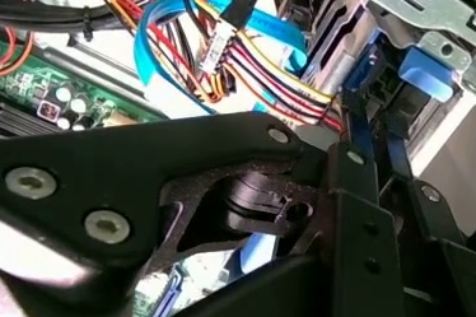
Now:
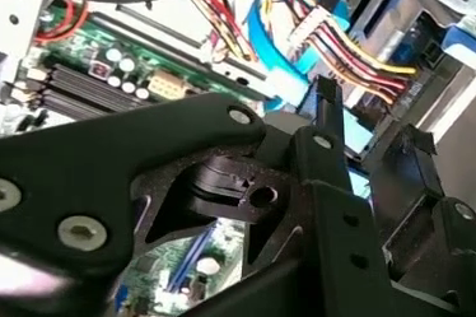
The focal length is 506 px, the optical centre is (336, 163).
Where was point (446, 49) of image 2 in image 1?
[403, 74]
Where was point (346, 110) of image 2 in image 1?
hidden
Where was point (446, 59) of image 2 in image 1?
[406, 88]
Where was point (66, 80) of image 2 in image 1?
[12, 122]
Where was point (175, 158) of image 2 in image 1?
on the gripper
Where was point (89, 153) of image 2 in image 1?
on the gripper
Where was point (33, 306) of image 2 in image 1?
on the gripper
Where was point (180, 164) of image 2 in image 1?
on the gripper
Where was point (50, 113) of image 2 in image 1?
out of view
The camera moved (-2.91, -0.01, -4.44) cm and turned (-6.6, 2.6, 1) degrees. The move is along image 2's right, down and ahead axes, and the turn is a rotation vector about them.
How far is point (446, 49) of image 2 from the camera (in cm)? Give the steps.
Same point in image 1: (403, 74)
Lens distortion: small
Without the rotation = (403, 74) rotated by (6.6, -2.6, -1) degrees = (379, 12)
Disparity in x = 379 − 446 = -67 px
Pixels from centre = 379 − 336 = 43 px
Depth = (focal length × move right − pixels from centre × move ahead) / disparity = (506 × (-2.91) − 43 × (-4.44)) / (-67) = (-1472.46 − (-190.92)) / (-67) = -1281.54 / (-67) = 19.1 cm
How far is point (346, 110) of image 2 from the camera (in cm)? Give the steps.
Same point in image 1: hidden, so can't triangulate
Estimated depth ≈ 21.7 cm
